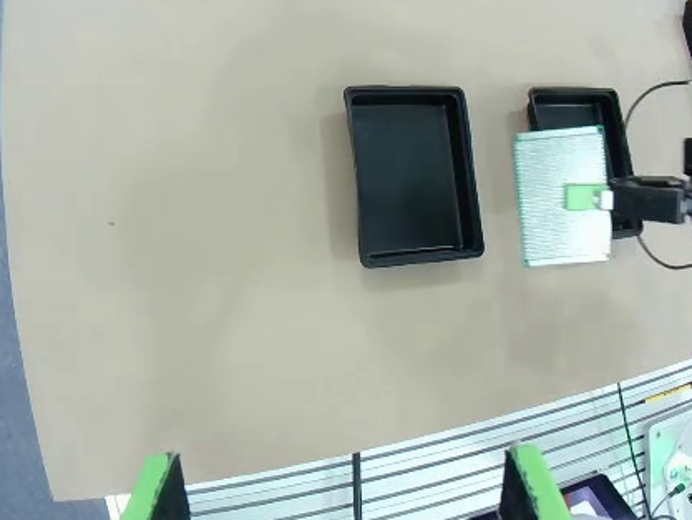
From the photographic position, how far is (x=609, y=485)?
82.1 cm

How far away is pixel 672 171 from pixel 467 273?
0.36 metres

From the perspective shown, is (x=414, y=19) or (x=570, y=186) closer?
(x=570, y=186)

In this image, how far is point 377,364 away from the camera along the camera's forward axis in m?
0.63

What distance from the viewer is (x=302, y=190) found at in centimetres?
61.9

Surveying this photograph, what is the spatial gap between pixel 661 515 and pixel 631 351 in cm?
38.0

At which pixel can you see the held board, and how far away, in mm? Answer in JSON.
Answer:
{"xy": [560, 198], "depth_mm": 508}

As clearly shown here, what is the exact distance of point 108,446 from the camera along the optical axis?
0.56 m

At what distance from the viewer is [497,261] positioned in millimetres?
668

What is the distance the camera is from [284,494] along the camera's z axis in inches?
28.55

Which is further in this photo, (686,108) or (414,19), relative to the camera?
(686,108)

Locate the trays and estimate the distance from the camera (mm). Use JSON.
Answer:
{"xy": [414, 175], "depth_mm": 649}

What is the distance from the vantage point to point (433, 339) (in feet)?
2.12

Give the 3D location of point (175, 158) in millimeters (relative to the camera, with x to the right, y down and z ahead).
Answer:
(-174, -104, 589)

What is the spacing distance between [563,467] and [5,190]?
835mm

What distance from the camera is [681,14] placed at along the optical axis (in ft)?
2.54

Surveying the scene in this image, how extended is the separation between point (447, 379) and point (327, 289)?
6.60 inches

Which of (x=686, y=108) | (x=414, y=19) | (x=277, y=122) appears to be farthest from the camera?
(x=686, y=108)

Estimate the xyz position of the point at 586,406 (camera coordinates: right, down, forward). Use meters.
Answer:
(0.365, 0.219, 0.837)
